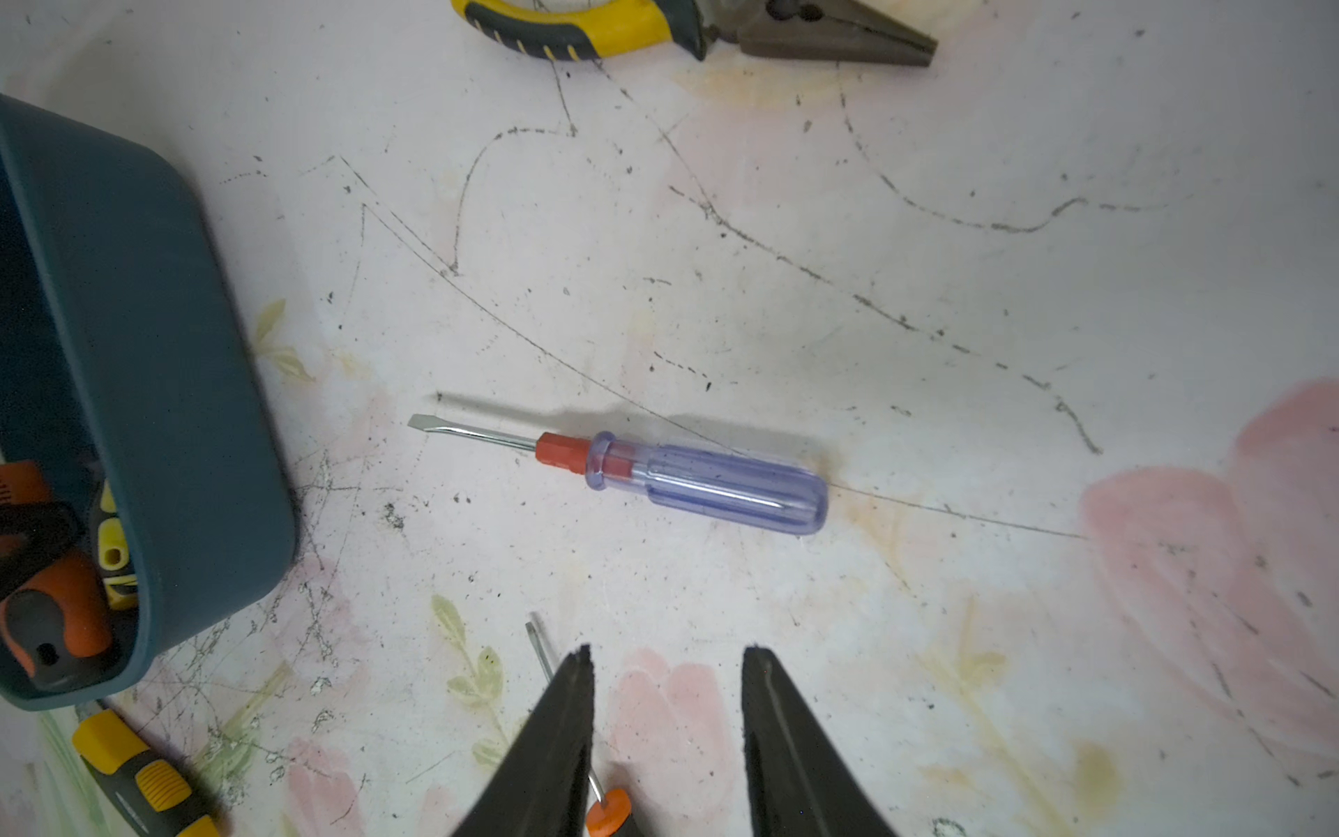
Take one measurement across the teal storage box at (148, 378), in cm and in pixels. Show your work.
True size ≈ 21.5 cm
Edge pixels: (148, 150), (148, 667)
Apparent size = 667 − 150 = 517 px
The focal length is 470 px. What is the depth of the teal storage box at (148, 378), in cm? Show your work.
Depth = focal length × true size ÷ apparent size = 470 × 21.5 ÷ 517 = 19.5 cm
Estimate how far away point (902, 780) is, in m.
0.163
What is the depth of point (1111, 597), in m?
0.139
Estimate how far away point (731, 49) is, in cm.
15.4
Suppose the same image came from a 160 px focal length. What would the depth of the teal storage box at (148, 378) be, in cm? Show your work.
Depth = focal length × true size ÷ apparent size = 160 × 21.5 ÷ 517 = 6.7 cm
